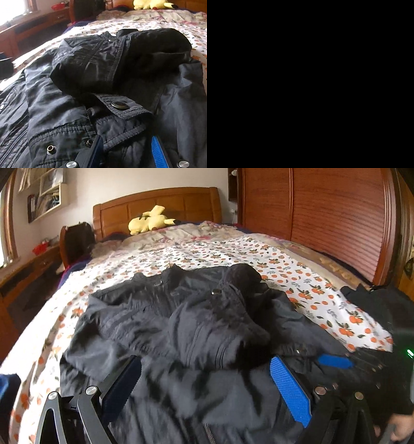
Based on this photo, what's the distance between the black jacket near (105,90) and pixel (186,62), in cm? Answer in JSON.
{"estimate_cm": 15.9}

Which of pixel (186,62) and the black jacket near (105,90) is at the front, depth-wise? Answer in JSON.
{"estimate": "black jacket near (105,90)"}

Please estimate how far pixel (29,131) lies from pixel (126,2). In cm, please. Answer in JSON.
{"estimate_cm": 187.1}

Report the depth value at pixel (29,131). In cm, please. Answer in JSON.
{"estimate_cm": 14.4}

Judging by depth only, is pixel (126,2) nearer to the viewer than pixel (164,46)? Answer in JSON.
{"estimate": false}

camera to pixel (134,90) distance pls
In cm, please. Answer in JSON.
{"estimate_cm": 21.2}

